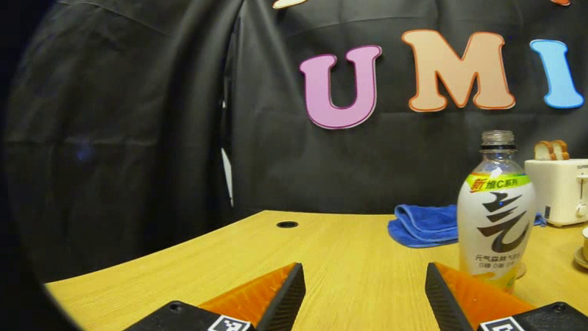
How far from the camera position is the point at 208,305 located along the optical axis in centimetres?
9.7

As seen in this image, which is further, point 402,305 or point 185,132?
point 185,132

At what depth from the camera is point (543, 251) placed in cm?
22.7

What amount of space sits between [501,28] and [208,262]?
3.657 feet

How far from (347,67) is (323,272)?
724 mm

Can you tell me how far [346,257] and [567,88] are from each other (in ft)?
3.06

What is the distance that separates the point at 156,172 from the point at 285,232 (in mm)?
458

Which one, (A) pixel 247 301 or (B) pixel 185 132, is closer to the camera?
(A) pixel 247 301

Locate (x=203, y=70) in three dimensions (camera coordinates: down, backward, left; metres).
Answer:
(-0.372, -0.810, 0.352)

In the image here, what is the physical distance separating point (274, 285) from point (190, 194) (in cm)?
71.7

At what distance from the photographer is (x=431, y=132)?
656 mm

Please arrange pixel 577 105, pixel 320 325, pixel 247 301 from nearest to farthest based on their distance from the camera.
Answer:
pixel 247 301 < pixel 320 325 < pixel 577 105

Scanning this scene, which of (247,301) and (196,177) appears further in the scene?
(196,177)

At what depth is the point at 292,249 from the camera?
43.8 centimetres

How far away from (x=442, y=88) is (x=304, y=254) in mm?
652

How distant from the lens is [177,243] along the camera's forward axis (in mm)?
709

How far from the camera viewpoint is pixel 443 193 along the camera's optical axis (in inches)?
25.74

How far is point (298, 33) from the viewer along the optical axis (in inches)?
34.07

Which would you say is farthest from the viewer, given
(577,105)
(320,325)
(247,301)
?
(577,105)

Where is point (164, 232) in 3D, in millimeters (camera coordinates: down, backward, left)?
(229, -687, 423)

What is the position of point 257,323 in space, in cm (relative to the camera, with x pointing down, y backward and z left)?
(7.3, -8.5, 2.2)

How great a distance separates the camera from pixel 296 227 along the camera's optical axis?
589 mm

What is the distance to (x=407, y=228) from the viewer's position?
0.44 meters
